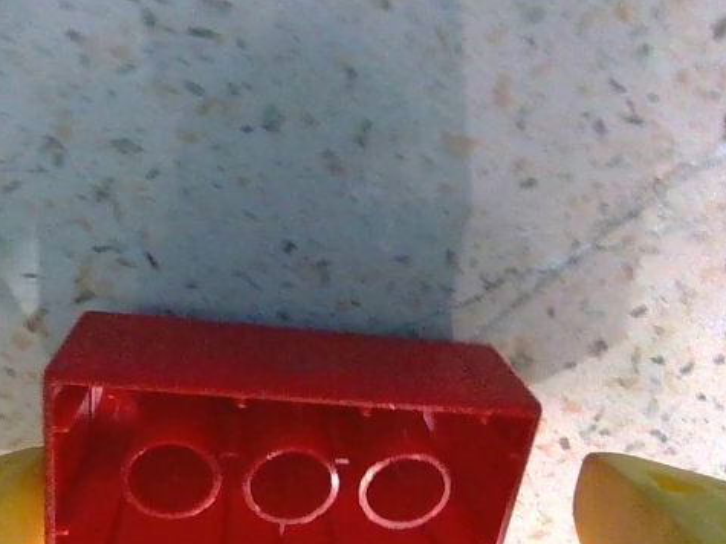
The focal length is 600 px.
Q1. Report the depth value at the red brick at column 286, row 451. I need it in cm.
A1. 8.1cm

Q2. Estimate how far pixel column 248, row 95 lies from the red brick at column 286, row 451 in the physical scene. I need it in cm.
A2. 5.0cm

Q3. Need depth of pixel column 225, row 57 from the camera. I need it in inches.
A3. 3.2in

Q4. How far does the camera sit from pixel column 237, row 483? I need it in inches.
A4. 3.5in

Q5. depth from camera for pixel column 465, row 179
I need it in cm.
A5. 9.3cm

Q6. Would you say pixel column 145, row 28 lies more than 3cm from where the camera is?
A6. yes

